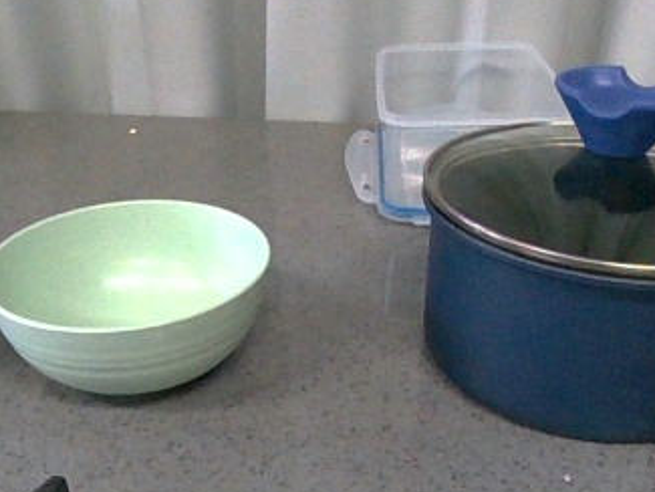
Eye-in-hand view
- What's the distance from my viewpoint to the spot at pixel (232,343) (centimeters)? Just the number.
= 37.0
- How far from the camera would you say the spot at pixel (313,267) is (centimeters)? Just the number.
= 49.3
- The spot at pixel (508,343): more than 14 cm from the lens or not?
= Yes
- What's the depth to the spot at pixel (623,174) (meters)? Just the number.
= 0.364
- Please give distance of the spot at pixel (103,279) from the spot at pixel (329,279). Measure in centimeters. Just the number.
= 13.1
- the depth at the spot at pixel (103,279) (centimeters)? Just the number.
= 43.2
